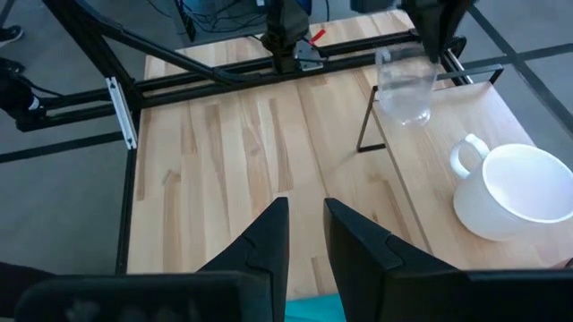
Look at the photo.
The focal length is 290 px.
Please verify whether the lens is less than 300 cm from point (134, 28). yes
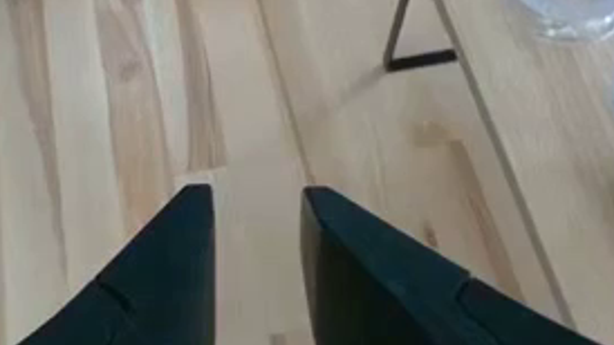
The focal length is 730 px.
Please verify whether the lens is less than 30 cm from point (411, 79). no
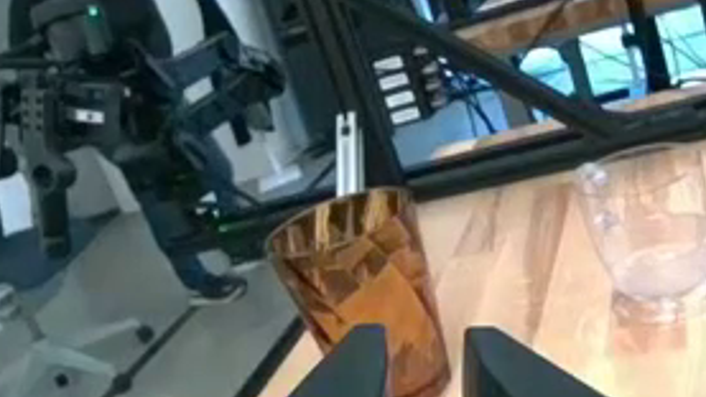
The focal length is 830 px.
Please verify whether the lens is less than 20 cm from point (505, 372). yes
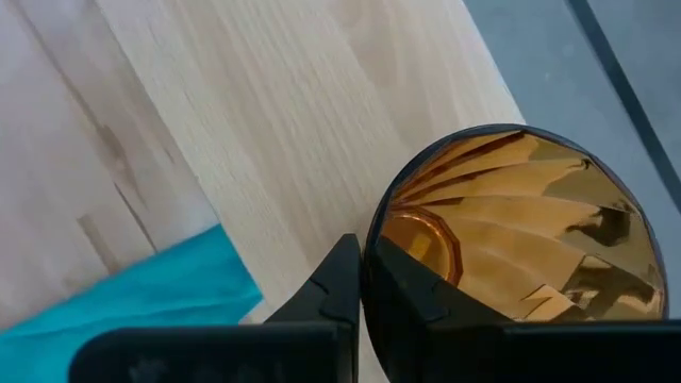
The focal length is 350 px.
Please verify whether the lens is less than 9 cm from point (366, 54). no
